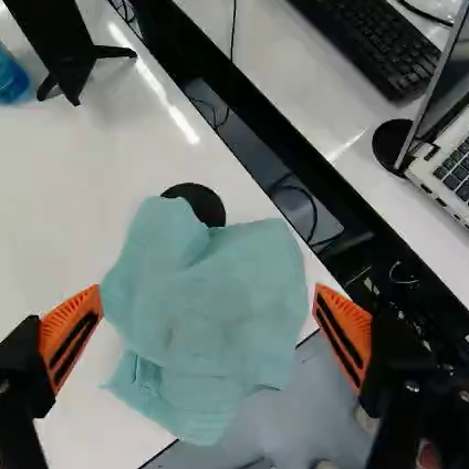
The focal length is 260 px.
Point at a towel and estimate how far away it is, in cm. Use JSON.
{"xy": [207, 304], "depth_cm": 24.7}
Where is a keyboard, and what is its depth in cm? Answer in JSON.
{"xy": [362, 23], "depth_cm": 36.7}
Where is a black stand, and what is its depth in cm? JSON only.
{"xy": [391, 134], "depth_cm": 34.7}
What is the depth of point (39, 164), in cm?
34.5
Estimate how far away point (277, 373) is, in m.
0.252
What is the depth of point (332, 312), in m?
0.150
